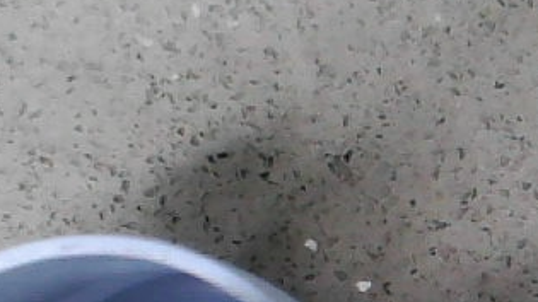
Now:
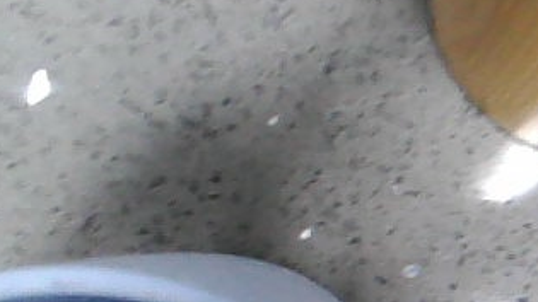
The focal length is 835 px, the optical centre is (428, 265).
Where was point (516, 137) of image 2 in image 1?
out of view
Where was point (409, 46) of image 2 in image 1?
out of view
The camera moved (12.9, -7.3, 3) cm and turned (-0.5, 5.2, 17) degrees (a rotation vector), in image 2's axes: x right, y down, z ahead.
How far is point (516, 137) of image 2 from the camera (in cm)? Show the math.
Same point in image 1: out of view, so can't triangulate
Depth by eye ≈ 20.9 cm
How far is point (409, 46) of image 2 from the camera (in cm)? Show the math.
Same point in image 1: out of view, so can't triangulate
Depth by eye ≈ 21.1 cm
